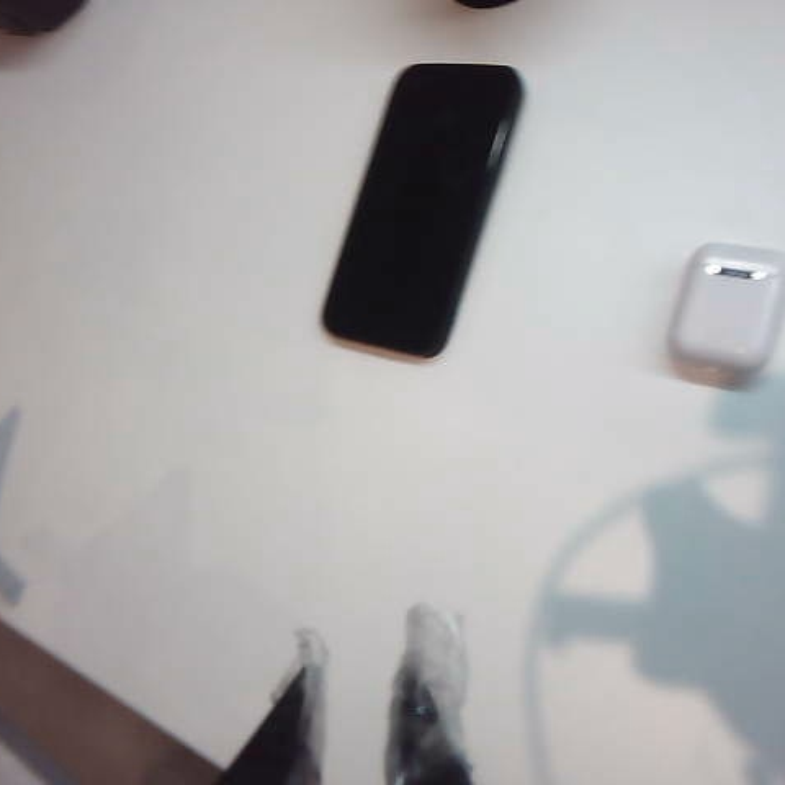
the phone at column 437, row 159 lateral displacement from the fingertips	0.006 m right
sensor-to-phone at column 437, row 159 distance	0.414 m
